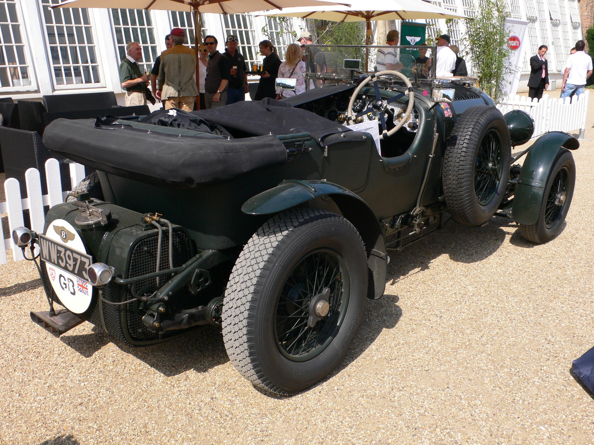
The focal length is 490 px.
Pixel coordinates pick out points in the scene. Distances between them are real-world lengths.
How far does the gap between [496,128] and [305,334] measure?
2252mm

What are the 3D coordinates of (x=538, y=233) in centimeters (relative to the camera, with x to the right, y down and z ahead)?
(206, 9, 417)

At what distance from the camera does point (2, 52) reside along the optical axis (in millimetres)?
8531

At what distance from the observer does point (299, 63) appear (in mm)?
7227

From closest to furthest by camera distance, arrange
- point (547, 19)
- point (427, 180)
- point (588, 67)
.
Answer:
1. point (427, 180)
2. point (588, 67)
3. point (547, 19)

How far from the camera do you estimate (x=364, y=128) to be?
300cm

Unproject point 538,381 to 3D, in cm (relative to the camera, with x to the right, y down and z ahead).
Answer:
(125, 82, 254)

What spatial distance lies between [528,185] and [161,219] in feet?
9.91

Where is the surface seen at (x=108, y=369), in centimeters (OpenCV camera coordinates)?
(-103, 81, 269)

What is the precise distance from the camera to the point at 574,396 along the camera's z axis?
7.95 feet

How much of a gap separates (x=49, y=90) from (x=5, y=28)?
1202mm

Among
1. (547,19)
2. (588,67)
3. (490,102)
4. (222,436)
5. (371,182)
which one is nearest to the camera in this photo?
(222,436)

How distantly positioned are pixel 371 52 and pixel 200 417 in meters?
3.08

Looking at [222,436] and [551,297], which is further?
[551,297]

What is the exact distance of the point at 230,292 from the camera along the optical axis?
2227 mm

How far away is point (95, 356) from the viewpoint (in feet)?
9.21

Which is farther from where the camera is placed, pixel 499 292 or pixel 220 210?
pixel 499 292

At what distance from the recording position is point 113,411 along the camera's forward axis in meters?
2.37

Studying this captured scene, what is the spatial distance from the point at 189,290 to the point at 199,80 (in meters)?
5.93

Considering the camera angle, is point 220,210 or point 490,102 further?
point 490,102

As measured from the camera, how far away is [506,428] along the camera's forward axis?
2.21 meters

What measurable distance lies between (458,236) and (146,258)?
10.5 feet

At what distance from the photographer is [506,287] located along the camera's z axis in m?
3.57
